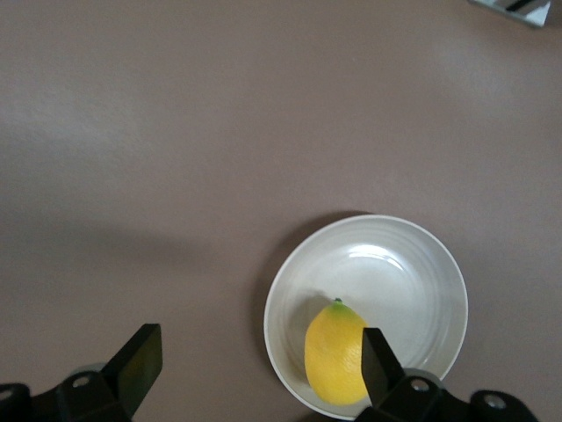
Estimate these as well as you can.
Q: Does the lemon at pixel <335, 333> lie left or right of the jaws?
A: Right.
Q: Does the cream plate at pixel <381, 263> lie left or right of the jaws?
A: Right.
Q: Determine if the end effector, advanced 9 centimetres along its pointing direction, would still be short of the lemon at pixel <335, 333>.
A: Yes.
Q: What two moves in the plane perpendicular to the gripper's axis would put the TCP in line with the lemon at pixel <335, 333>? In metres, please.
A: Right by 0.053 metres, then down by 0.047 metres.
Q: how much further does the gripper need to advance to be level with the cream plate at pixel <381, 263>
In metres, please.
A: 0.166 metres.
